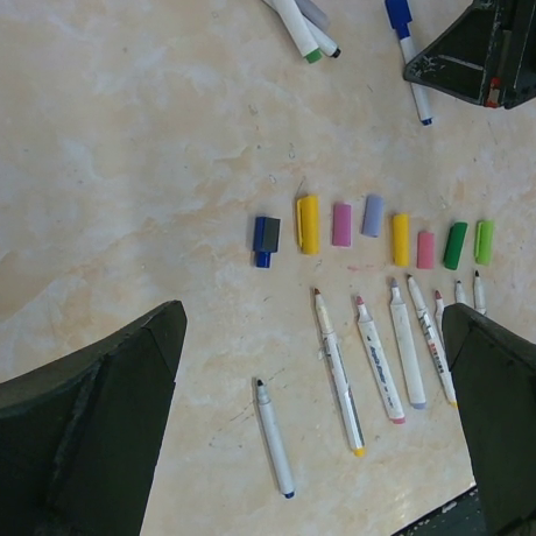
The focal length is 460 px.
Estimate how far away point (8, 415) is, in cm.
6.6
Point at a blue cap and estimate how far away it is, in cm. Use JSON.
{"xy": [397, 8], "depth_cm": 35.5}
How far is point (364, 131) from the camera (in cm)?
35.1
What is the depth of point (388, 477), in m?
0.368
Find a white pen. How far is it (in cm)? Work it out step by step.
Position in the image: (272, 430)
Edges: (257, 380), (290, 498)
Size in pixels = √((290 - 257)² + (498 - 380)²) = 123 px
True size ≈ 8.6 cm
Depth = focal length · true size / size in pixels = 460 · 8.6 / 123 = 32.2 cm
